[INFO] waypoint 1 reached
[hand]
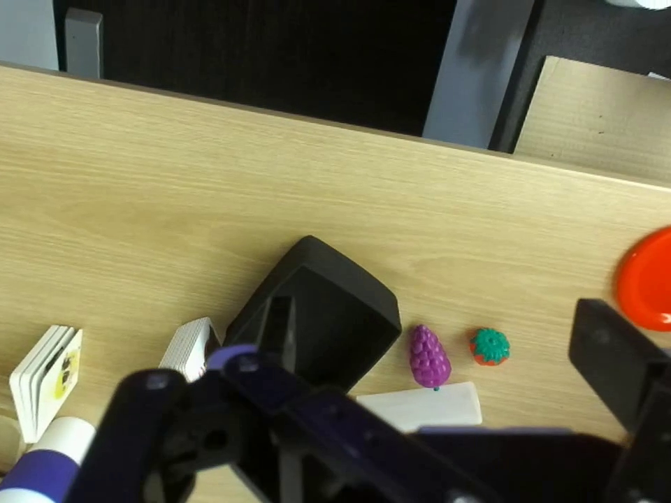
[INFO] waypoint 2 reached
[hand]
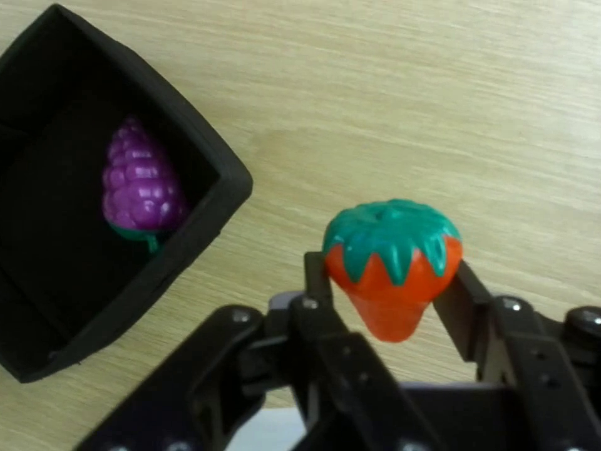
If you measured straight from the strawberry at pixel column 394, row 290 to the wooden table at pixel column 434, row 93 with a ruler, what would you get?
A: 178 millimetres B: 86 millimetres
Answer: A: 178 millimetres
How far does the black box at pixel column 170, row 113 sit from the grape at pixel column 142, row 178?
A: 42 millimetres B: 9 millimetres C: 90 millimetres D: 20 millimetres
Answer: A: 42 millimetres
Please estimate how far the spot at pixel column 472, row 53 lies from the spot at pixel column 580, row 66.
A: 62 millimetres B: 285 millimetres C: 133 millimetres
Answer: A: 62 millimetres
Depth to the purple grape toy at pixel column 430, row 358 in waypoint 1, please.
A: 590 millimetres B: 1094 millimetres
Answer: A: 590 millimetres
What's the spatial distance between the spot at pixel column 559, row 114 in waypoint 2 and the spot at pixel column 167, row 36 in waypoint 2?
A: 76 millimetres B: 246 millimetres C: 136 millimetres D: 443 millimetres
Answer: B: 246 millimetres
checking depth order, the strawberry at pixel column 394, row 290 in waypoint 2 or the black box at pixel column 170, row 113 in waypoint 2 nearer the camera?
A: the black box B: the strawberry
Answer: B: the strawberry
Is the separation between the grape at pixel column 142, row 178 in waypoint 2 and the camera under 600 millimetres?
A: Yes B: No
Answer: A: Yes
